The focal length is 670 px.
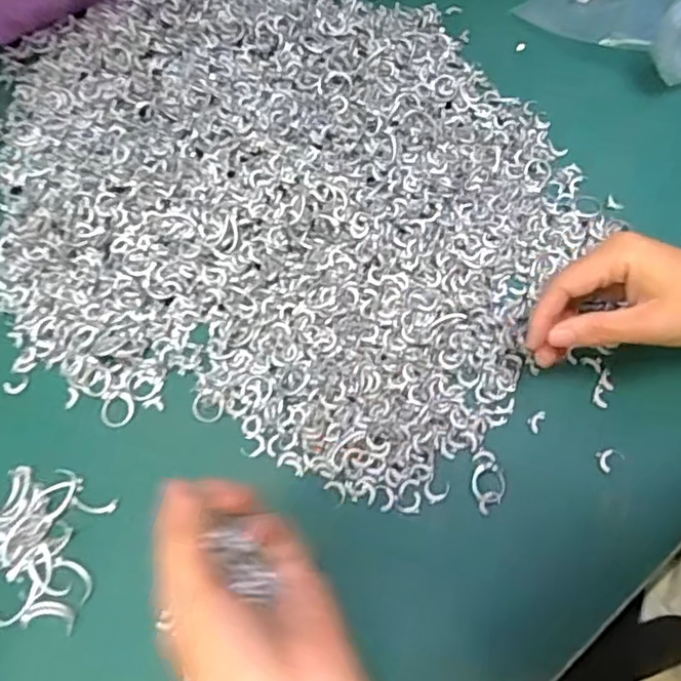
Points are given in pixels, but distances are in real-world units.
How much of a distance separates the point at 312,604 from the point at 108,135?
0.379m

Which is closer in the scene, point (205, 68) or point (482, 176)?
point (482, 176)

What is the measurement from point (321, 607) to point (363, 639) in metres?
0.096

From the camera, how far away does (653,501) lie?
385 mm

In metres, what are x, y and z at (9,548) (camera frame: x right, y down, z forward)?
(-0.190, 0.118, 0.426)

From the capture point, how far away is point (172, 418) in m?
0.447

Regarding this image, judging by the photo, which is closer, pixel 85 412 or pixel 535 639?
pixel 535 639

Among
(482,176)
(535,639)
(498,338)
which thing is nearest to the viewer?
(535,639)

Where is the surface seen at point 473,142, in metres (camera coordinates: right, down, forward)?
(0.104, -0.153, 0.492)

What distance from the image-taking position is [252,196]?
1.519ft

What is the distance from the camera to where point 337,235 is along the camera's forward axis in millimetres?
455

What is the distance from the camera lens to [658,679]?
422 millimetres

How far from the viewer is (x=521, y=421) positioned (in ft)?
1.356

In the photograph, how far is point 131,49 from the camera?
52.7cm

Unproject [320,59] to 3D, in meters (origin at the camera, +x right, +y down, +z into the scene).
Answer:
(-0.013, -0.221, 0.510)

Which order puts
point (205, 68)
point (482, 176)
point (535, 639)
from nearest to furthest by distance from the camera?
point (535, 639)
point (482, 176)
point (205, 68)

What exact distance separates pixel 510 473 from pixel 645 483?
0.262ft

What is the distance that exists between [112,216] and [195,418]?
0.505 feet

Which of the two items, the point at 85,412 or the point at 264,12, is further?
the point at 264,12

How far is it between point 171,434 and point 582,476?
10.09 inches

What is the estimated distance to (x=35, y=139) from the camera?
0.537m

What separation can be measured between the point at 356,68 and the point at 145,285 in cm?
22.9

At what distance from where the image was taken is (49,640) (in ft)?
1.337
